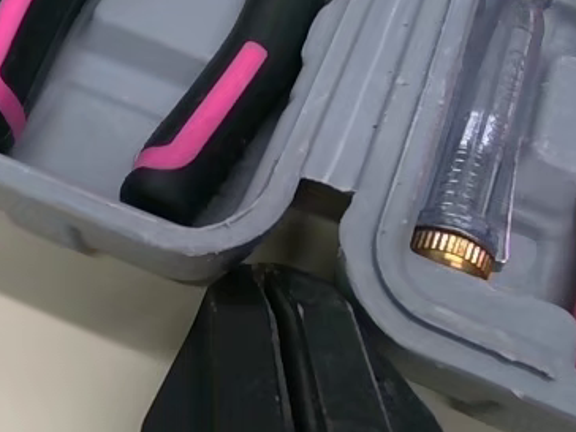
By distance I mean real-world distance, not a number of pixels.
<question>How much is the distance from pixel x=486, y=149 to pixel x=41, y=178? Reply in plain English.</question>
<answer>My estimate is 2.7 inches.</answer>
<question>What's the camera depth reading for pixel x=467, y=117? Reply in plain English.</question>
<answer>Approximately 4.2 inches.</answer>
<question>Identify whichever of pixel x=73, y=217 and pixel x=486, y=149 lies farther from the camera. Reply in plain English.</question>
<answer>I think pixel x=486, y=149.</answer>
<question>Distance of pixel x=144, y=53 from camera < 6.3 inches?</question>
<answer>Yes.</answer>
